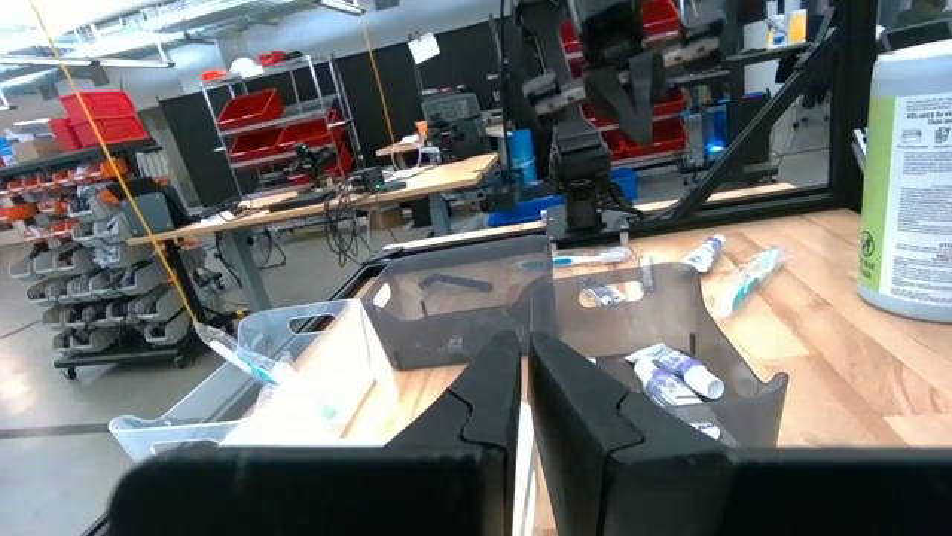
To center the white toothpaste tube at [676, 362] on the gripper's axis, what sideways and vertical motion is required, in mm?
136 right; 131 down
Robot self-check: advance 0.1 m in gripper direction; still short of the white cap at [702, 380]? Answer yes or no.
Yes
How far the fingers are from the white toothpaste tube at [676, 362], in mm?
290
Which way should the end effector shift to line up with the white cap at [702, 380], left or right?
right
